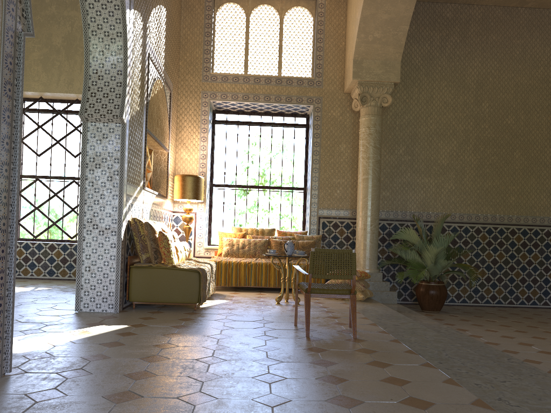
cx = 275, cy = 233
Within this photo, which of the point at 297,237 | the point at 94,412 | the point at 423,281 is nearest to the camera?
the point at 94,412

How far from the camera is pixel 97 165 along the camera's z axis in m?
7.77

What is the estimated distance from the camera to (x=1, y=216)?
413 centimetres

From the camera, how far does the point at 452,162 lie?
13126 mm

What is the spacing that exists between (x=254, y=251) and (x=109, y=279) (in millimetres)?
4817

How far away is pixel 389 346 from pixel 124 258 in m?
4.61

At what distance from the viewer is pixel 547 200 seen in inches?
520

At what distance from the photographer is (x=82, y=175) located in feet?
25.4

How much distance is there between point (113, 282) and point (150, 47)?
4.83m

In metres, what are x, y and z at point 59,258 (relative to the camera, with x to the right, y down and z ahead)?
(-5.72, 0.69, 12.64)

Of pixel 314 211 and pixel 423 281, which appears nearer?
pixel 423 281

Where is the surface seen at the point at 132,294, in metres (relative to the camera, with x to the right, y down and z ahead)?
(-2.45, 1.05, 8.15)

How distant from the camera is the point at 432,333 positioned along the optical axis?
7019mm

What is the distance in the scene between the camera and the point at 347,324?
24.6ft

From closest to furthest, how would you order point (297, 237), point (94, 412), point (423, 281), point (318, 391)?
1. point (94, 412)
2. point (318, 391)
3. point (423, 281)
4. point (297, 237)

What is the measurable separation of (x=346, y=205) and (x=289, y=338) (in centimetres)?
726

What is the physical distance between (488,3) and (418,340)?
35.9ft

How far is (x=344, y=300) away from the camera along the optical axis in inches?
415

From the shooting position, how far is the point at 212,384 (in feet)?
13.8

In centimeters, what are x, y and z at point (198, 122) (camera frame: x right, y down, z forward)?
(-208, -299, 1284)

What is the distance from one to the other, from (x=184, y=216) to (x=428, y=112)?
7.22m

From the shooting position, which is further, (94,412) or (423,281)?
(423,281)

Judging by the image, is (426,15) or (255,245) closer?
(255,245)
